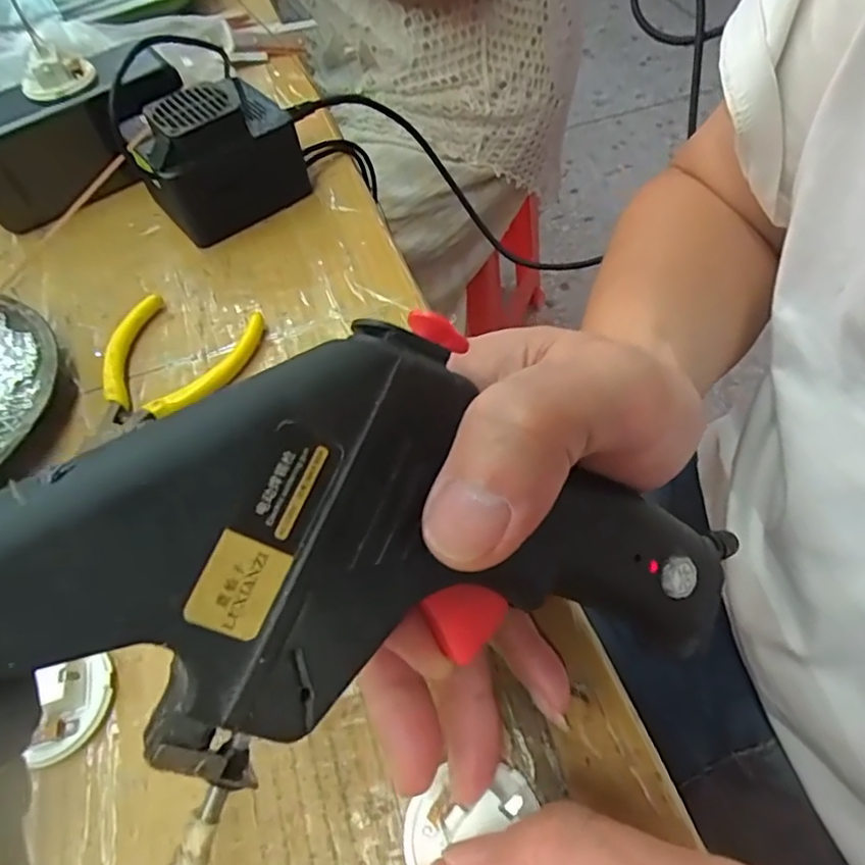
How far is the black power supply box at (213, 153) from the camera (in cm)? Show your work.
Edges: (148, 191), (291, 120)
True size ≈ 8.7 cm
Size in the image = √((291 - 148)² + (191 - 120)²) = 160 px
Focal length ≈ 600 px
Depth = focal length × true size / size in the image = 600 × 8.7 / 160 = 32.6 cm
